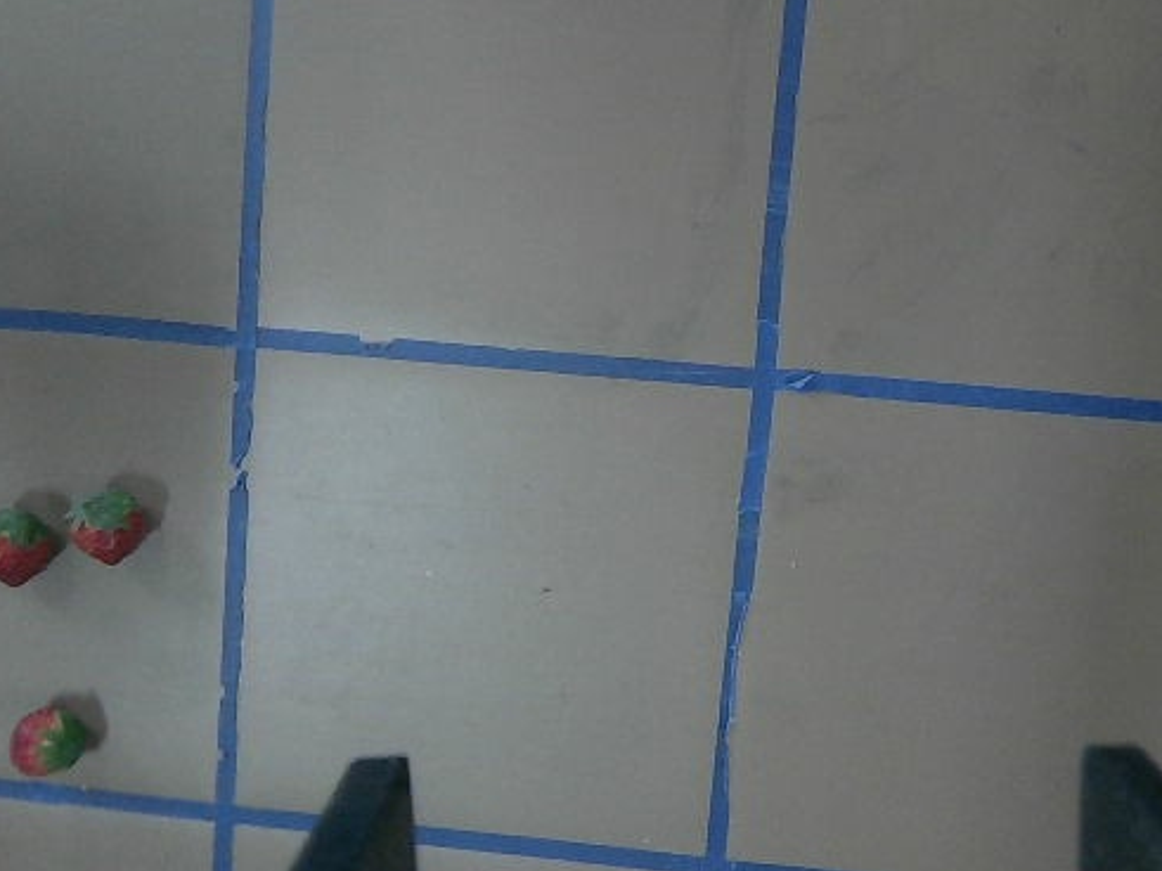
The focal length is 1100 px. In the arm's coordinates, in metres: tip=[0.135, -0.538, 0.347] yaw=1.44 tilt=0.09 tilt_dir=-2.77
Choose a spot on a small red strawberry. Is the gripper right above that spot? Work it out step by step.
Small red strawberry: pixel (110, 526)
Spot straight below the gripper: (724, 485)
Error right in the image ≈ -0.284 m
Error up in the image ≈ -0.011 m
Image right, in the arm's axes = (cos(yaw), sin(yaw)) = (cos(1.44), sin(1.44)) = (0.130, 0.991)
Image up, in the arm's axes = (-sin(yaw), cos(yaw)) = (-0.991, 0.130)
Move = error right · image right + error up · image up = -0.284 · (0.130, 0.991) + (-0.011) · (-0.991, 0.130) = (-0.026, -0.283) m
Goal = tip + move = (0.135, -0.538) + (-0.026, -0.283) = (0.109, -0.821) m
Length of the move = √((-0.026)² + (-0.283)²) = 0.284 m
Lined up (within 0.02 m)? 0.284 ≥ 0.02, so no
